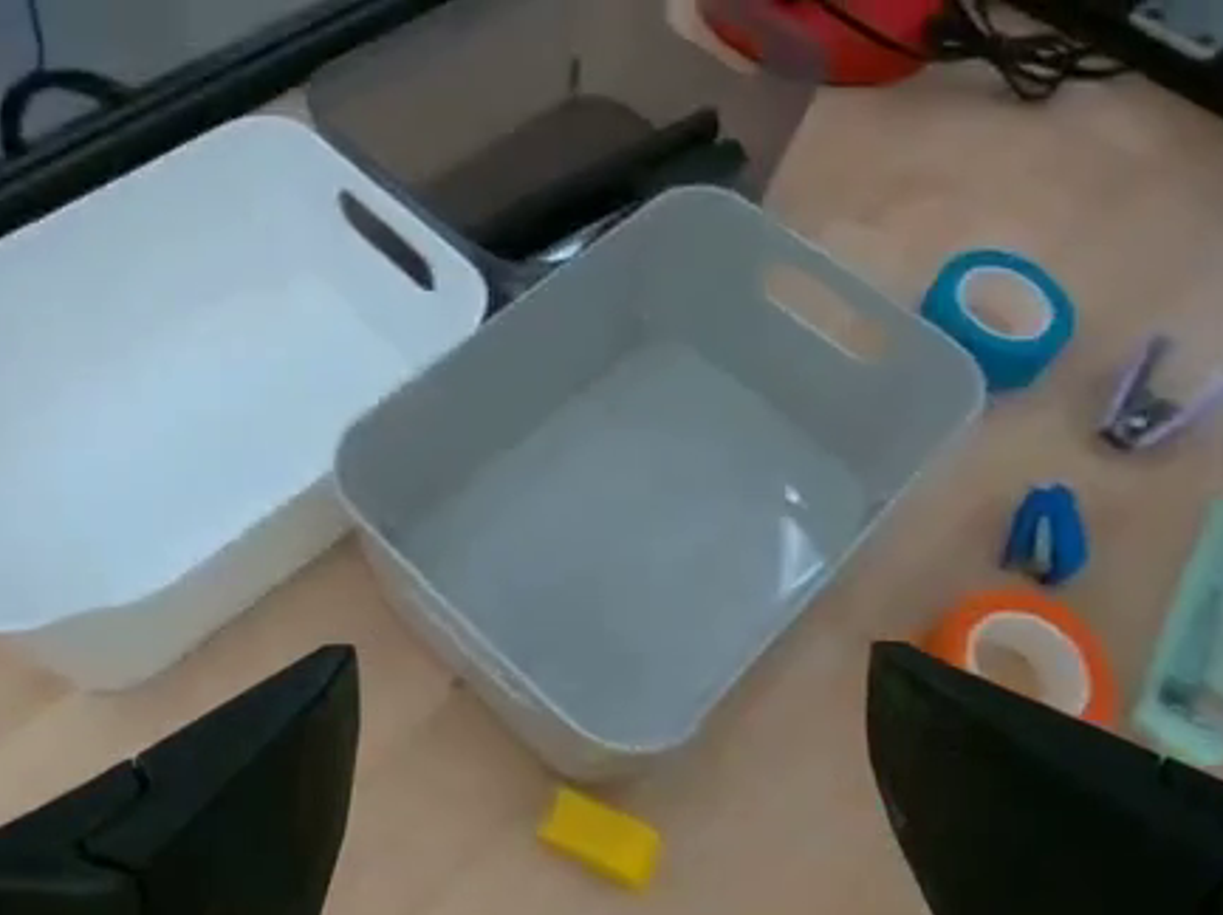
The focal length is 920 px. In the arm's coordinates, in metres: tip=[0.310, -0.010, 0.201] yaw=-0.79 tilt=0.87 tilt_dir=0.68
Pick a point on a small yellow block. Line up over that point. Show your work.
Small yellow block: pixel (591, 831)
Spot straight below the gripper: (481, 896)
Gap right in the image ≈ 0.034 m
Gap up in the image ≈ 0.017 m
Image right, in the arm's axes = (cos(yaw), sin(yaw)) = (cos(-0.79), sin(-0.79)) = (0.704, -0.710)
Image up, in the arm's axes = (-sin(yaw), cos(yaw)) = (0.710, 0.704)
Move = gap right × image right + gap up × image up = 0.034 × (0.704, -0.710) + 0.017 × (0.710, 0.704) = (0.036, -0.012) m
Target = tip + move = (0.310, -0.010) + (0.036, -0.012) = (0.346, -0.022) m
Length of the move = √(0.036² + (-0.012)²) = 0.038 m
Lined up to begin with (within 0.02 m)? 0.038 ≥ 0.02, so no
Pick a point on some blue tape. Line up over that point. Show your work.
Blue tape: pixel (1012, 360)
Spot straight below the gripper: (481, 896)
Gap right in the image ≈ 0.225 m
Gap up in the image ≈ 0.215 m
Image right, in the arm's axes = (cos(yaw), sin(yaw)) = (cos(-0.79), sin(-0.79)) = (0.704, -0.710)
Image up, in the arm's axes = (-sin(yaw), cos(yaw)) = (0.710, 0.704)
Move = gap right × image right + gap up × image up = 0.225 × (0.704, -0.710) + 0.215 × (0.710, 0.704) = (0.311, -0.008) m
Target = tip + move = (0.310, -0.010) + (0.311, -0.008) = (0.621, -0.018) m
Length of the move = √(0.311² + (-0.008)²) = 0.311 m
Lined up to begin with (within 0.02 m)? 0.311 ≥ 0.02, so no
